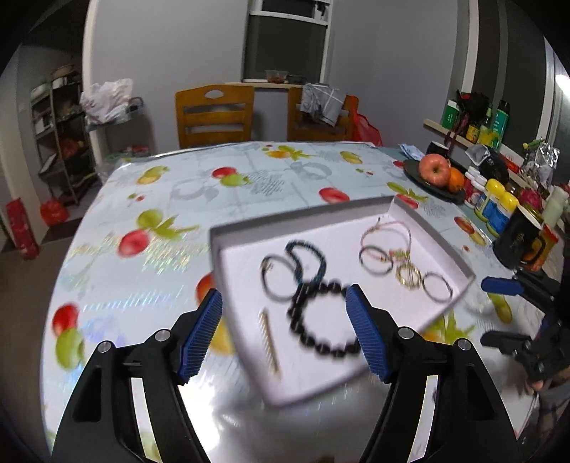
camera-to-spot at 300,116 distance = 43.4 inches
depth reading for the spot at 277,355 = 6.7 inches
the spot at 402,220/the spot at 102,264 farther from lens = The spot at 402,220
the spot at 245,129 z-depth = 41.4 inches
